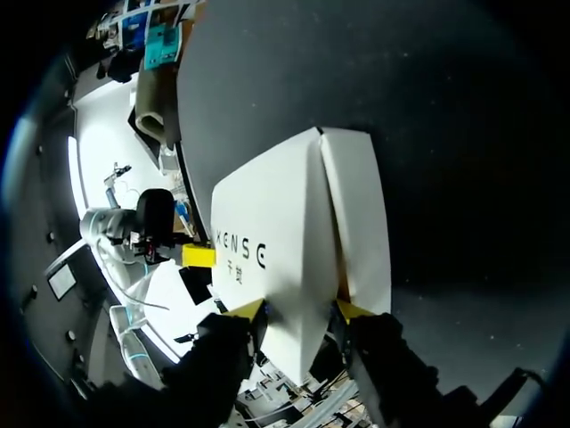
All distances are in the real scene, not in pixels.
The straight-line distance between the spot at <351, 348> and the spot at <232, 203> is 14.5 centimetres.
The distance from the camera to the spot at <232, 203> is 16.1 centimetres.
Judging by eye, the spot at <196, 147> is 41.8 centimetres from the camera.
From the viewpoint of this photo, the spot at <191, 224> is 122.1 centimetres away.
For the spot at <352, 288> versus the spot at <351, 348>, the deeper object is the spot at <352, 288>.
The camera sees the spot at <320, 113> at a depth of 11.0 centimetres.
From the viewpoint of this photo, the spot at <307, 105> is 11.5 centimetres away.
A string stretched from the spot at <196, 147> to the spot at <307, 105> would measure 43.2 centimetres.
